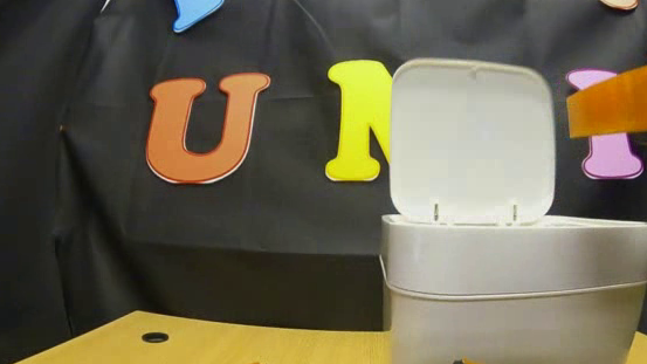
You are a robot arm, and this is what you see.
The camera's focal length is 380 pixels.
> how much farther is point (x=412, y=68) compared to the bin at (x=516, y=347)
about 19.6 cm
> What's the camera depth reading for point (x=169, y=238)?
about 80.7 cm
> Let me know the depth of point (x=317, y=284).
about 74.8 cm
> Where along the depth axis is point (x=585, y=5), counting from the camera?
about 70.0 cm
